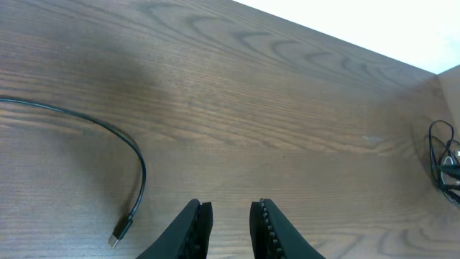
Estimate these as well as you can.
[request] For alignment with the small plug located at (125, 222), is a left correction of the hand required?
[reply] yes
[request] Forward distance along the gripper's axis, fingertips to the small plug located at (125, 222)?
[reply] Approx. 6.1 in.
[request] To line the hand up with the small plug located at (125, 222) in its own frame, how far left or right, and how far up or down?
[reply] 5.6 in to the left; 7.0 in down.
